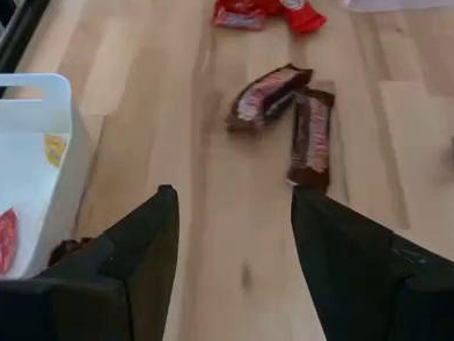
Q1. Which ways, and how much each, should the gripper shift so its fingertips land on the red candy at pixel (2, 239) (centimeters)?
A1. Left: 17.5 centimeters / down: 12.9 centimeters / forward: 16.1 centimeters.

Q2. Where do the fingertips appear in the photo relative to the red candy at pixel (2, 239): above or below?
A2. Above.

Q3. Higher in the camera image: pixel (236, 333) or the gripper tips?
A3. The gripper tips.

